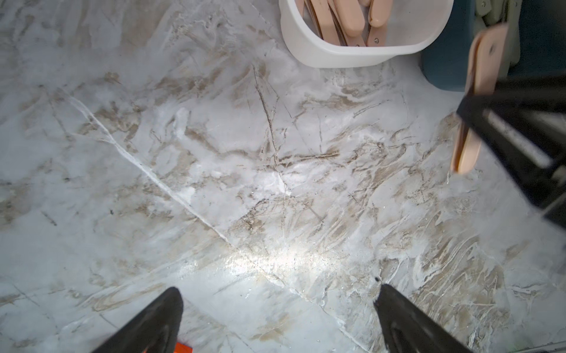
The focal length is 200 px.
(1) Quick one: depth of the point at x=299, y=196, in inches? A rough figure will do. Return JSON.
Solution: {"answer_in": 10}
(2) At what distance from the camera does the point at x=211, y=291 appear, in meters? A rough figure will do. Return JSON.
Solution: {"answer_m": 0.24}
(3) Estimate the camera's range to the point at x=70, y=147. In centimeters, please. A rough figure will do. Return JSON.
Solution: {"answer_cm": 19}
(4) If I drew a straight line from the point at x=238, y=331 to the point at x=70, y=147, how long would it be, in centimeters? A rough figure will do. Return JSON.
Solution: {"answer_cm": 27}
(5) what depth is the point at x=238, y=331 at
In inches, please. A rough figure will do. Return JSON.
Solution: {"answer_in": 10}
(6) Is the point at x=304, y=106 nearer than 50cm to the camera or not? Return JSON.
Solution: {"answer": true}
